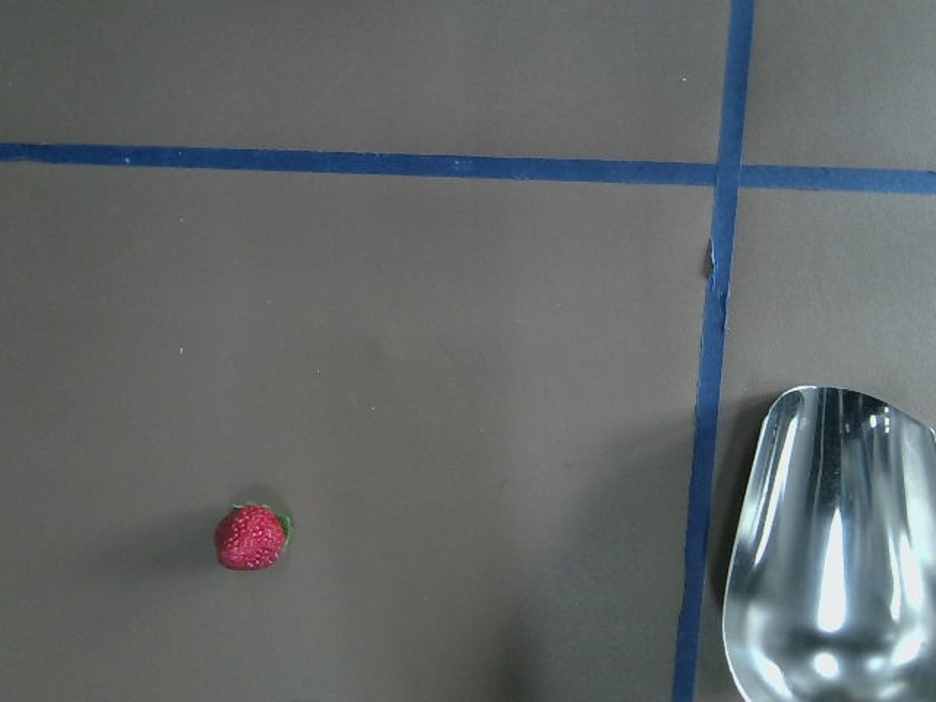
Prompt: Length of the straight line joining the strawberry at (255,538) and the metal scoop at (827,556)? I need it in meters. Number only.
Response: 0.257

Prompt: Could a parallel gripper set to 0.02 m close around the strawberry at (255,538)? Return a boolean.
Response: false

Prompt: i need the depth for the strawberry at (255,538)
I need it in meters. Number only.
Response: 0.317

